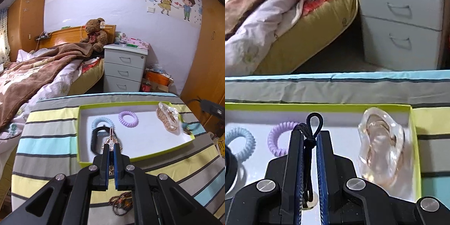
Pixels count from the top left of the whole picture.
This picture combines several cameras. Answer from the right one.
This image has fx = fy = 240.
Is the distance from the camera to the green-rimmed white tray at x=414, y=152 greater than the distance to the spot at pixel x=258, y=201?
yes
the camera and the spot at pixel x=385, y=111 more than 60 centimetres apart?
no
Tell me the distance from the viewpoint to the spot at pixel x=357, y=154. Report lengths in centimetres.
27.4 centimetres
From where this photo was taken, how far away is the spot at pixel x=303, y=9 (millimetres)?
842 millimetres
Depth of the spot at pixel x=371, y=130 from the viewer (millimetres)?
254 millimetres
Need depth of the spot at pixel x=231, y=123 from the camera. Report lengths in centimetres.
32.7 centimetres
